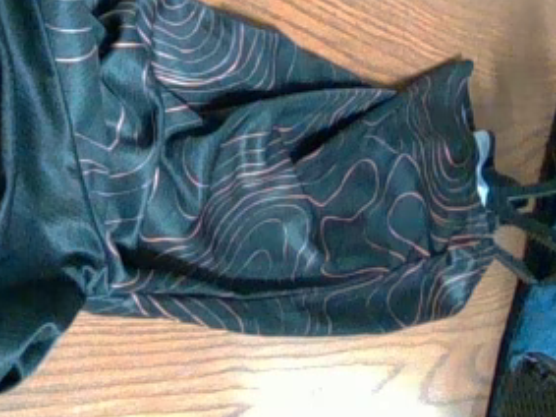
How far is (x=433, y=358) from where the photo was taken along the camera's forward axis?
1.997 feet

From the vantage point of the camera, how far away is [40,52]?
226 millimetres

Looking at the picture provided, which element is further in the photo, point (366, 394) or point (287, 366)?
point (366, 394)

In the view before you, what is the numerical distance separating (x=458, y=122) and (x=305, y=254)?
23.3cm

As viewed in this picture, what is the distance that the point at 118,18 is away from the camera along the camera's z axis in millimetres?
276

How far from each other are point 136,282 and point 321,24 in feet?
0.77

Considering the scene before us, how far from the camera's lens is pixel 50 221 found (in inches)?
9.64

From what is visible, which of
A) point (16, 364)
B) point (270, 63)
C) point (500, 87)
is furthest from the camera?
point (500, 87)

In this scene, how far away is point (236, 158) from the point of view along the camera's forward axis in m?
0.35

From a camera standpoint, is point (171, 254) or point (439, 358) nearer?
point (171, 254)

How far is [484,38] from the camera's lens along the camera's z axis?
623mm

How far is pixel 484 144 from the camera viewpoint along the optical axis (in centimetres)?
60.5

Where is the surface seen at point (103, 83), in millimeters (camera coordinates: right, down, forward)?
(-75, -53, 265)

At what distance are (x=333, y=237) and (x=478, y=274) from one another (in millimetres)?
228

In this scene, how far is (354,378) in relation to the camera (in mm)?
509

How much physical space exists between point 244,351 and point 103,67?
20.9cm

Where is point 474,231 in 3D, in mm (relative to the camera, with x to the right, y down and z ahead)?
(174, 19, 601)

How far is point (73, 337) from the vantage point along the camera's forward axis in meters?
0.31

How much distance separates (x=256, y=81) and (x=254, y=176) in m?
0.05

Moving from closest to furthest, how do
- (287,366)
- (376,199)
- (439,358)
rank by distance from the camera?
(287,366) → (376,199) → (439,358)

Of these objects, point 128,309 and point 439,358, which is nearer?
point 128,309

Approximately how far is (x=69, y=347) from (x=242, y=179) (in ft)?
0.43

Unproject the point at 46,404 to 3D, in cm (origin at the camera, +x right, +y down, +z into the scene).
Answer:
(-11.1, 9.3, 29.9)
